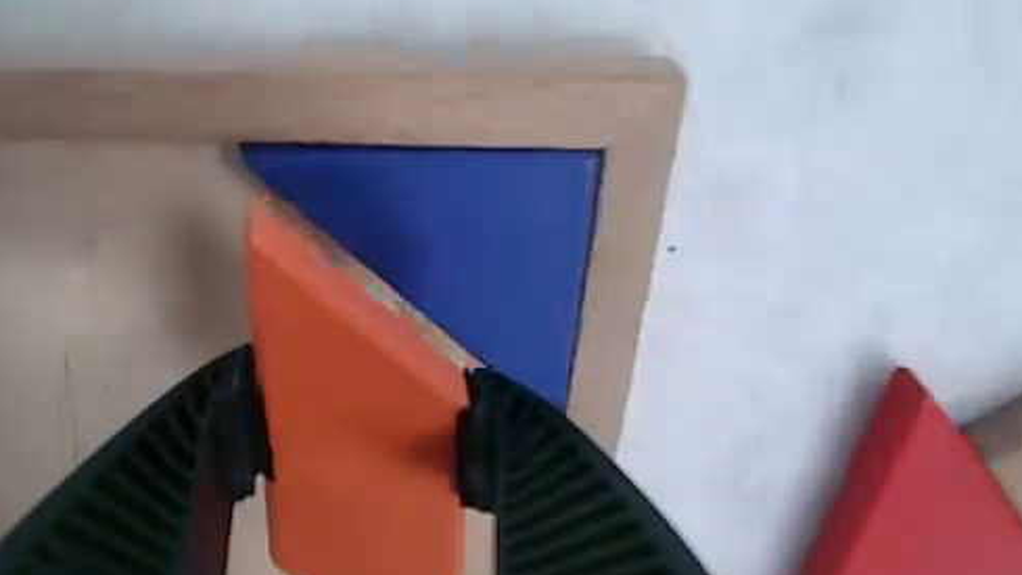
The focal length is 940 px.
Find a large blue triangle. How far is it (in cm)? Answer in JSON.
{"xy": [471, 245], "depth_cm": 13.8}
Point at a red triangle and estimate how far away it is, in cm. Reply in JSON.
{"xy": [910, 536], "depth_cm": 17.2}
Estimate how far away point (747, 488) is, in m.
0.18
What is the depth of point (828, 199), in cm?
14.5
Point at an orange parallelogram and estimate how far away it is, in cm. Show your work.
Location: (356, 454)
Opposite edges: (269, 449), (457, 433)
Span in pixels = √((457 − 269)² + (449 − 433)²) = 189 px
Real span ≈ 2.6 cm
Depth = focal length × real span ÷ span in pixels = 940 × 2.6 ÷ 189 = 12.9 cm
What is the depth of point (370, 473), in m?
0.12
